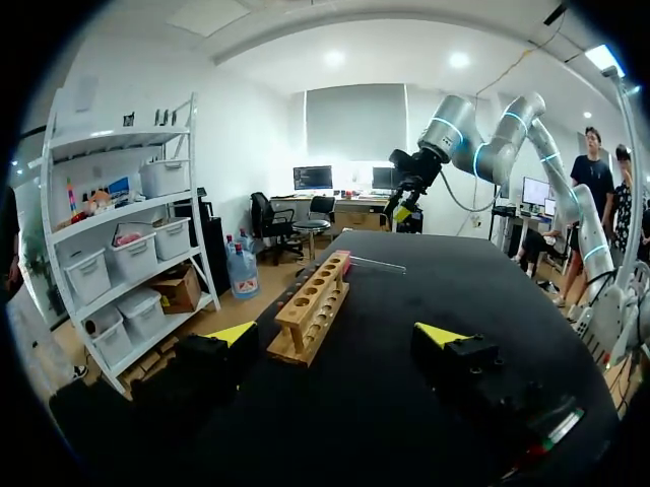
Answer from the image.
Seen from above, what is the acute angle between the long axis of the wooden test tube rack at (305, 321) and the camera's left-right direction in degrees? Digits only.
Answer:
64
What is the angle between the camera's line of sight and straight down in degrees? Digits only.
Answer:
72
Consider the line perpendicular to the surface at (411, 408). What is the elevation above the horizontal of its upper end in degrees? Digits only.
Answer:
90
